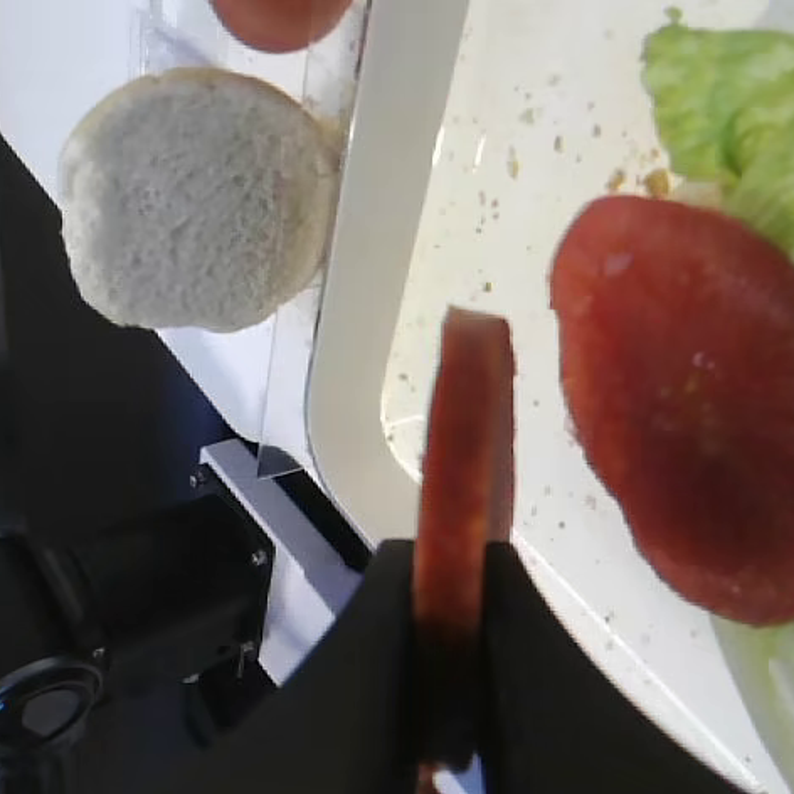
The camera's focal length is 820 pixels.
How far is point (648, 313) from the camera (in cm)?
14.4
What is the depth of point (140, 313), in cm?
25.5
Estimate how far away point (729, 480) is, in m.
0.138
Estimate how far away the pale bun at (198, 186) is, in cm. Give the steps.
Physical size ≈ 8.0 cm
Edges: (198, 68), (198, 327)
Size in pixels = 327 − 68 = 259 px
Distance from the camera = focal length × physical size ÷ size in pixels = 820 × 8.0 ÷ 259 = 25.3 cm
